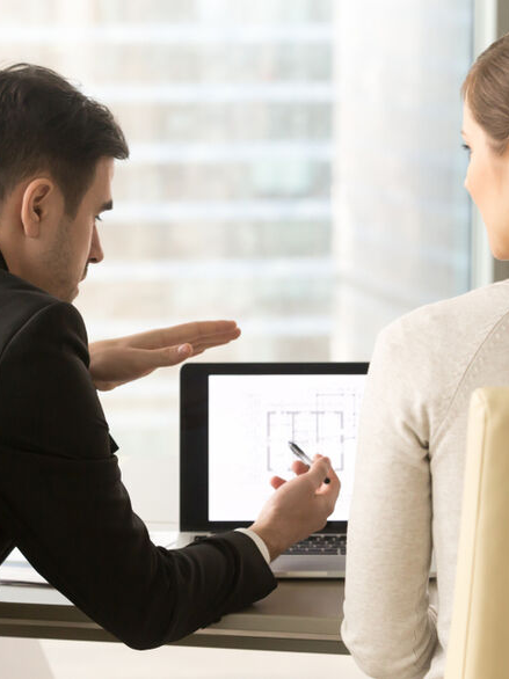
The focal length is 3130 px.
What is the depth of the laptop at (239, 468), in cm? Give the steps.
Opposite edges: (281, 362), (282, 579)
Real span ≈ 23.1 cm
Apparent span = √((282 - 281)² + (579 - 362)²) = 217 px
Distance = focal length · real span / apparent span = 3130 · 23.1 / 217 = 333.2 cm
